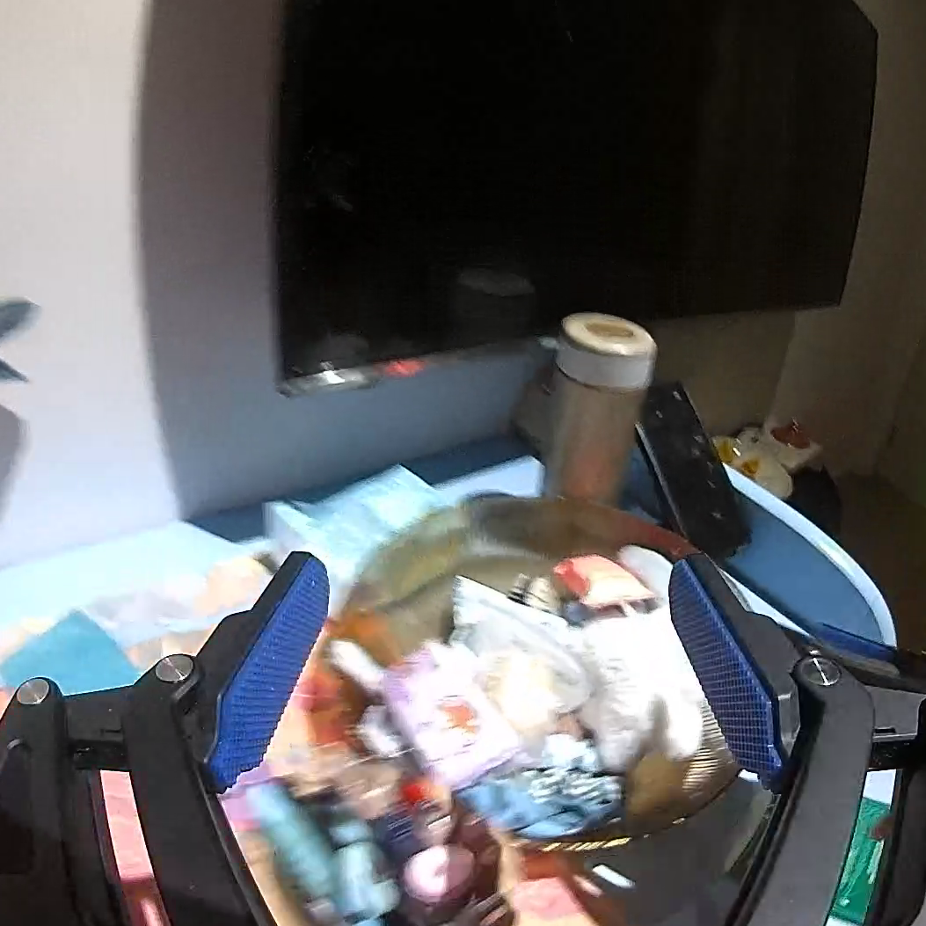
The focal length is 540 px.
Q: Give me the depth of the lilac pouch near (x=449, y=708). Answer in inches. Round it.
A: approx. 9 inches
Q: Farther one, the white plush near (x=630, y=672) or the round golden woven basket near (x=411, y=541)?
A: the round golden woven basket
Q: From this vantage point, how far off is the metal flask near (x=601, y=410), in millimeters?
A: approx. 387 millimeters
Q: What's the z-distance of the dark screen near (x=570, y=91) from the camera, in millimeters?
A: approx. 358 millimeters
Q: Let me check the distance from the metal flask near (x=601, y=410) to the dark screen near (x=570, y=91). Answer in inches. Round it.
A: approx. 10 inches
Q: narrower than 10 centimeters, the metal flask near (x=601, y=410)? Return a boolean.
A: true
